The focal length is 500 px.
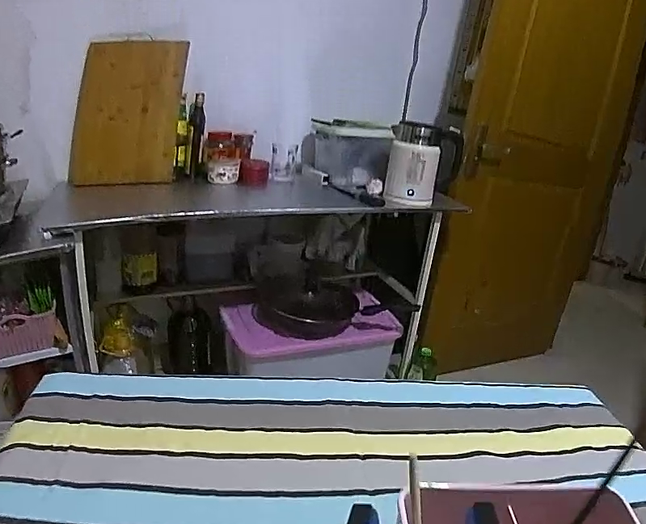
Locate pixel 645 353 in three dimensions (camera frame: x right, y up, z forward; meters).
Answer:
(1.778, -0.431, 2.315)

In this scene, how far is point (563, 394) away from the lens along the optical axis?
0.611 m

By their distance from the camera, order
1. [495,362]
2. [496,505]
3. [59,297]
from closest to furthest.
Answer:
[496,505]
[59,297]
[495,362]

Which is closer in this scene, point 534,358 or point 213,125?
point 213,125

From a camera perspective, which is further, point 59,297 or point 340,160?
point 340,160

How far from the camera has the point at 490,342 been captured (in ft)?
6.359

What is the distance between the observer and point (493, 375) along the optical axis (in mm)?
1908

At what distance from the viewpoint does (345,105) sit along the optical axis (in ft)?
5.530

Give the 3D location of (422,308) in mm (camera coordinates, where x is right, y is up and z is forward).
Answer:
(346, -159, 1710)

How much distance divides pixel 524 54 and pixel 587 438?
4.490 feet

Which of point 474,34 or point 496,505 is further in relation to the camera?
point 474,34

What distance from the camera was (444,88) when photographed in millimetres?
1810

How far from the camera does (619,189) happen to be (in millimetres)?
3244

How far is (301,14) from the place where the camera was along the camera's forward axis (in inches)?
59.14

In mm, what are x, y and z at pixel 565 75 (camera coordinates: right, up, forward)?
(811, 724, 1563)

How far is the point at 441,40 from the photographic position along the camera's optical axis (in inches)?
67.78

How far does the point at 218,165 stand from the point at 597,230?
276.4cm

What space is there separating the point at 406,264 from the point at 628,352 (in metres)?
1.544

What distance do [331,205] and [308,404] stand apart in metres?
0.826

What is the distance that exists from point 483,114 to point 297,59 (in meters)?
0.624

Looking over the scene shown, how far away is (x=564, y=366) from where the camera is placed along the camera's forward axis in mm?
2049

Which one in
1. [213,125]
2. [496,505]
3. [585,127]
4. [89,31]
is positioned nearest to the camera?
[496,505]

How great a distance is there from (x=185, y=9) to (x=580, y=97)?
1.389 metres
